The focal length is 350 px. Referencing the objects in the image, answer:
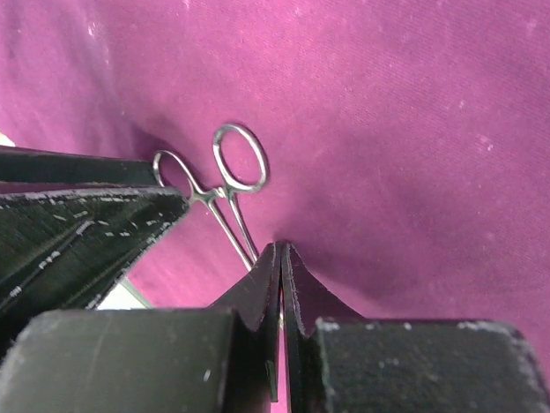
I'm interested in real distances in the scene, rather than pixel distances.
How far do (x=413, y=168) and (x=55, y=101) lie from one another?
0.183 metres

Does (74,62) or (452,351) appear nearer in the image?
(452,351)

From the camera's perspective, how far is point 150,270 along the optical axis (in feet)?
0.732

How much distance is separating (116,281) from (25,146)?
15.8cm

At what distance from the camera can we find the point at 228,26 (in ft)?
0.367

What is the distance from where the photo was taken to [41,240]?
0.113 m

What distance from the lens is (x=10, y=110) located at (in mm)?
215

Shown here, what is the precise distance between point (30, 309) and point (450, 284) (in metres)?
0.142

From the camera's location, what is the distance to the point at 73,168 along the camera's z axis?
0.148 metres

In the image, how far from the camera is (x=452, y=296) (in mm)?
116

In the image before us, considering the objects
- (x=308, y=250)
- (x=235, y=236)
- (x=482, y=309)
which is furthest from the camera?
(x=235, y=236)

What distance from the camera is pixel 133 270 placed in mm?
237

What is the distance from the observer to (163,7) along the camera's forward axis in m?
0.121

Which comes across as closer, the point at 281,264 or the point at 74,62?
the point at 281,264

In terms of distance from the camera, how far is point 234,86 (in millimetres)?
122

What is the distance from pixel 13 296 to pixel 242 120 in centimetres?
9.4

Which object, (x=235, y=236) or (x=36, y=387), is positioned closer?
(x=36, y=387)

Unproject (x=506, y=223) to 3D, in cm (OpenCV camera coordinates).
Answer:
(6.6, 0.5, 9.5)

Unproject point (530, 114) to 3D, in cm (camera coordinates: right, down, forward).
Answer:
(6.1, -2.2, 8.1)

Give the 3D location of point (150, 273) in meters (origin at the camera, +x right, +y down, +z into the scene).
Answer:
(-0.081, 0.043, 0.225)

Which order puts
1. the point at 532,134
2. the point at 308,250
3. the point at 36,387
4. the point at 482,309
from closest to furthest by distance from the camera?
1. the point at 36,387
2. the point at 532,134
3. the point at 482,309
4. the point at 308,250

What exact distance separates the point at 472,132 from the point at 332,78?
42 millimetres

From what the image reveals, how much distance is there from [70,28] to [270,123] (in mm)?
102
